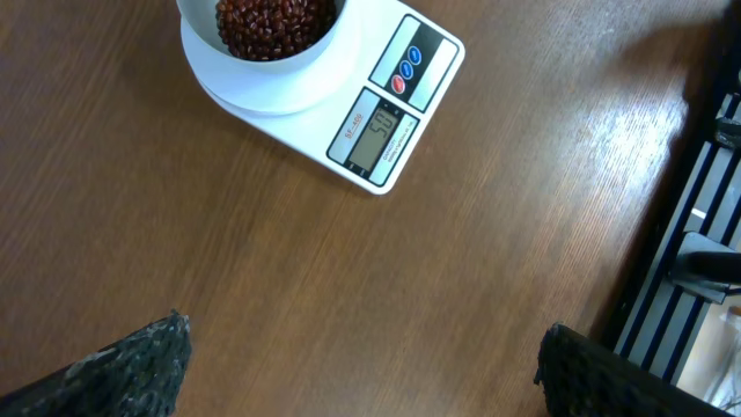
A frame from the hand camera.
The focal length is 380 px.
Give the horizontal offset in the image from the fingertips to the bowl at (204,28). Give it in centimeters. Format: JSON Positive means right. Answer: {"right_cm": -12.0}
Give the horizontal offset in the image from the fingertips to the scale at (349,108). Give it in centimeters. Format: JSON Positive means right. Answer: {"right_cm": -1.8}
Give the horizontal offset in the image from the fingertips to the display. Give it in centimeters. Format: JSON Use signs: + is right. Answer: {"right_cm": 1.0}
